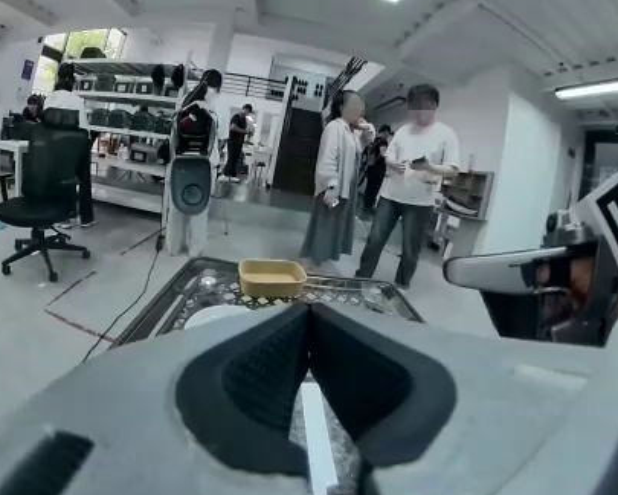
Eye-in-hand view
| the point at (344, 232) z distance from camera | 176 cm |
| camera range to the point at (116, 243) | 176 cm |
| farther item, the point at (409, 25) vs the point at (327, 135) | The point at (409, 25) |
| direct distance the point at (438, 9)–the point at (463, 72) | 150 cm |
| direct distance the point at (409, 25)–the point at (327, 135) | 212 cm |
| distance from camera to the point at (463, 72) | 247 cm |
